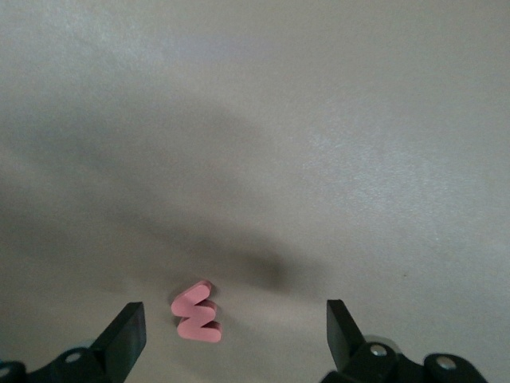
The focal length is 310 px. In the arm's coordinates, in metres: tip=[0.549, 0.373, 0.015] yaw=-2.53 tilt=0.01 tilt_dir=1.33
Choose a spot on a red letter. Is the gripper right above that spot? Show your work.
Red letter: at (198, 313)
Going straight down, the gripper lands at: (238, 289)
Gap right in the image: about -0.023 m
Gap up in the image: about -0.012 m
Image right, in the arm's axes = (cos(yaw), sin(yaw)) = (cos(-2.53), sin(-2.53)) = (-0.819, -0.574)
Image up, in the arm's axes = (-sin(yaw), cos(yaw)) = (0.574, -0.819)
Move = gap right * image right + gap up * image up = -0.023 * (-0.819, -0.574) + (-0.012) * (0.574, -0.819) = (0.012, 0.023) m
New position = tip + move = (0.549, 0.373) + (0.012, 0.023) = (0.561, 0.396) m
Length of the move = sqrt(0.012^2 + 0.023^2) = 0.026 m
Lined up (within 0.02 m)? 0.026 >= 0.02, so no
